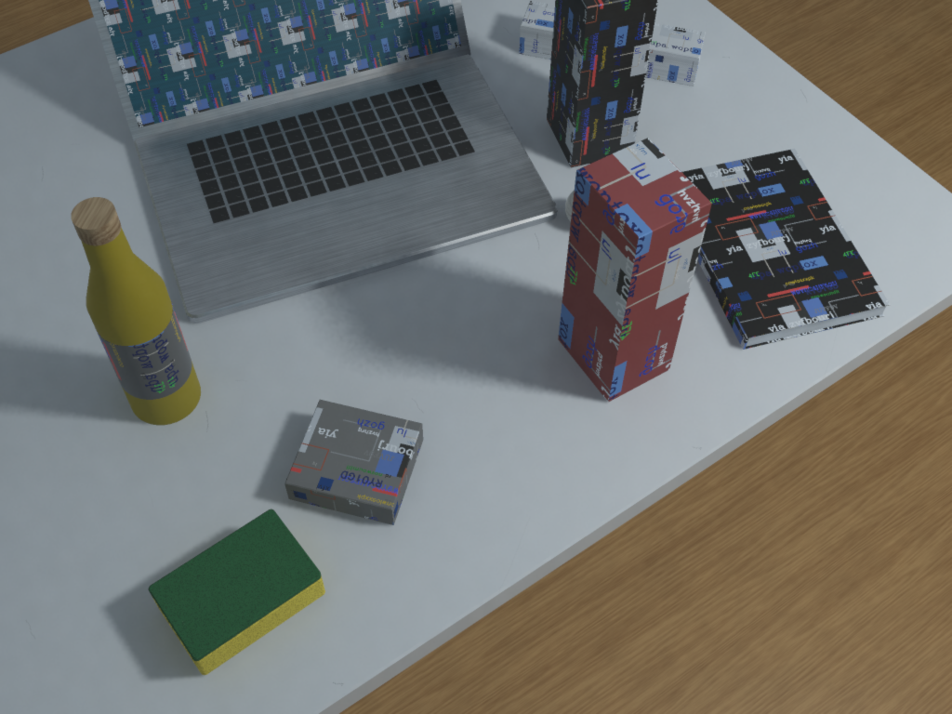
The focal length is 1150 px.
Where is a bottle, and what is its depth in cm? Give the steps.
Location: (135, 320)
Endpoints: (95, 326), (167, 294)
Size in pixels = √((167 − 95)² + (326 − 294)²) = 79 px
Actual size ≈ 5.7 cm
Distance from the camera = focal length × actual size ÷ size in pixels = 1150 × 5.7 ÷ 79 = 83.0 cm
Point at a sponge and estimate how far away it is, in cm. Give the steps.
Location: (237, 590)
Endpoints: (174, 632), (301, 547)
Size in pixels = √((301 − 174)² + (632 − 547)²) = 153 px
Actual size ≈ 10.8 cm
Distance from the camera = focal length × actual size ÷ size in pixels = 1150 × 10.8 ÷ 153 = 81.2 cm
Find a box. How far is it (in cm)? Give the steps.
Location: (355, 461)
Endpoints: (299, 447), (410, 475)
Size in pixels = √((410 − 299)² + (475 − 447)²) = 114 px
Actual size ≈ 9.3 cm
Distance from the camera = focal length × actual size ÷ size in pixels = 1150 × 9.3 ÷ 114 = 93.8 cm
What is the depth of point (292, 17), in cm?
114.6
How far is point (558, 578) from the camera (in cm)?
153.8
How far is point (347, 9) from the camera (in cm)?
116.0
